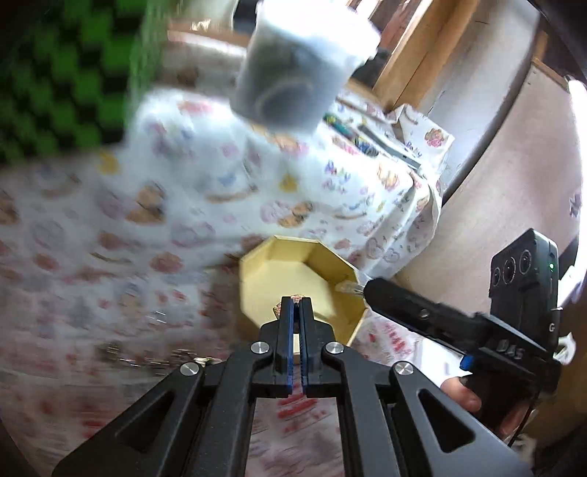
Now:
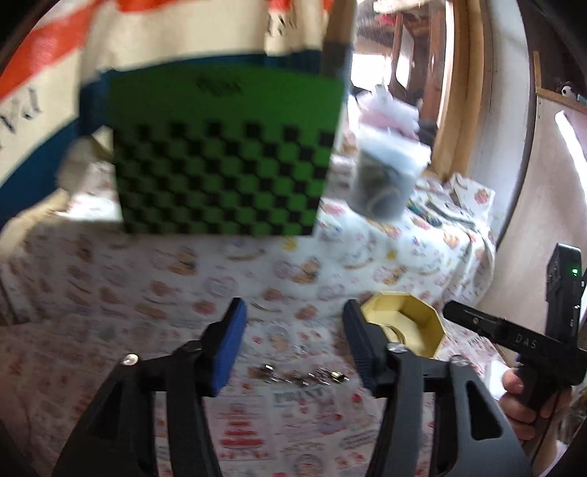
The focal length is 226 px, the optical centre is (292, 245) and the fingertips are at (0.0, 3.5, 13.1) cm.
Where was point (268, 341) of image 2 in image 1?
[116, 305]
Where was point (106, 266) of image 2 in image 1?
out of view
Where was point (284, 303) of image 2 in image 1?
[130, 251]
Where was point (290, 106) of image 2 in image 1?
out of view
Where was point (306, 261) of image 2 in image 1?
[142, 189]
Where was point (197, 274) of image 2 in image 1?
[21, 222]
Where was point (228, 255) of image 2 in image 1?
[40, 190]
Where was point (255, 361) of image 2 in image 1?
[101, 336]
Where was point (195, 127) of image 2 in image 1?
out of view
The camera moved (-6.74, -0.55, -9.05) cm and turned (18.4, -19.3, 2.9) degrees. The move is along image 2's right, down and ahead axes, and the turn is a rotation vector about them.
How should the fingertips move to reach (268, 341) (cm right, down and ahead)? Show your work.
In image 1: (116, 305)
Lens distortion: too large to triangulate
Depth ≈ 25.5 cm
Right of the camera ≈ -2.9 cm
Down from the camera ≈ 11.6 cm
Offset = (right, down, depth) − fingertips = (-2.9, 11.6, 25.5) − (0.0, 3.5, 13.1) = (-2.9, 8.1, 12.4) cm
If I closed now, would that point be between the fingertips? no
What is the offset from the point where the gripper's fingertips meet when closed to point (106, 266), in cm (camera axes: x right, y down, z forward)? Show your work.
In image 1: out of view, so can't triangulate
Depth ≈ 18.9 cm
Right of the camera ≈ -20.7 cm
Down from the camera ≈ 2.4 cm
Offset = (right, down, depth) − fingertips = (-20.7, 2.4, 18.9) − (0.0, 3.5, 13.1) = (-20.7, -1.1, 5.8) cm
If I closed now, would that point be between the fingertips? no
